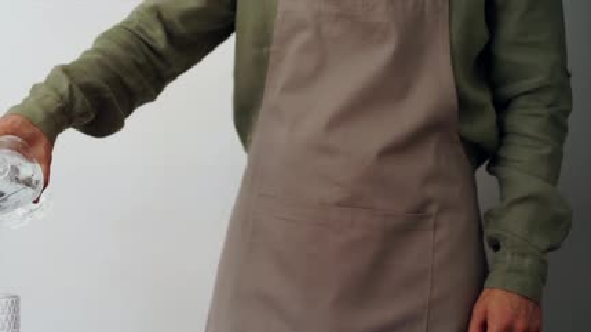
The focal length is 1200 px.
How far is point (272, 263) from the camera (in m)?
1.822
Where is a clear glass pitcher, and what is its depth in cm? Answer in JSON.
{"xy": [4, 179], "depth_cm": 147.7}
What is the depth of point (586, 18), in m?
2.310
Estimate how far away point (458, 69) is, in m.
1.802
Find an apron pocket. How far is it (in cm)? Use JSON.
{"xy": [336, 281], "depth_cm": 176.7}
